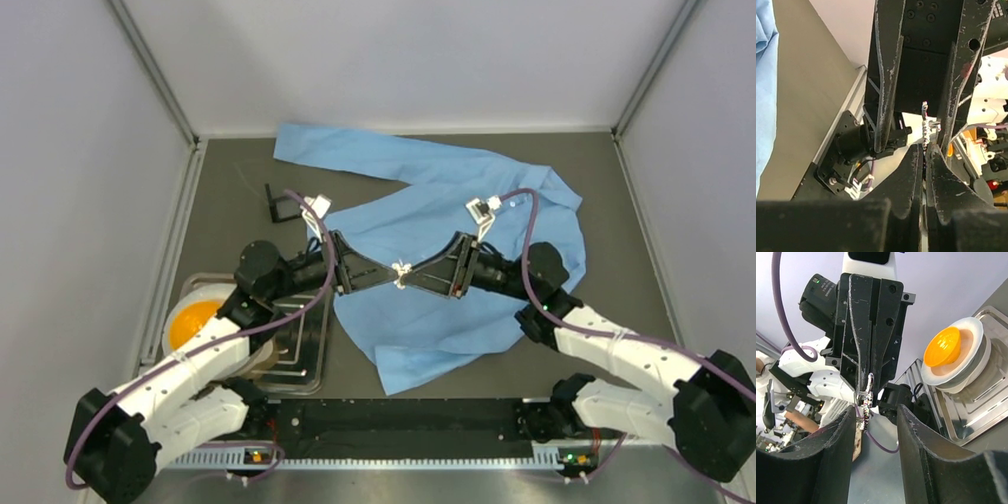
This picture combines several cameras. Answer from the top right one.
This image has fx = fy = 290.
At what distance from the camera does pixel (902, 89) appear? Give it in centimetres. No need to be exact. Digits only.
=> 23
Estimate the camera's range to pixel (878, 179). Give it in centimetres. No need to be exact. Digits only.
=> 68
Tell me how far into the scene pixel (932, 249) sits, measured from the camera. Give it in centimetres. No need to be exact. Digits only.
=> 5
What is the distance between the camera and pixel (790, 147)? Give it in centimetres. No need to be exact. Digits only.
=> 49
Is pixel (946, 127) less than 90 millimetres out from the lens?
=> no
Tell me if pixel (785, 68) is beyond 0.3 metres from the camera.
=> yes
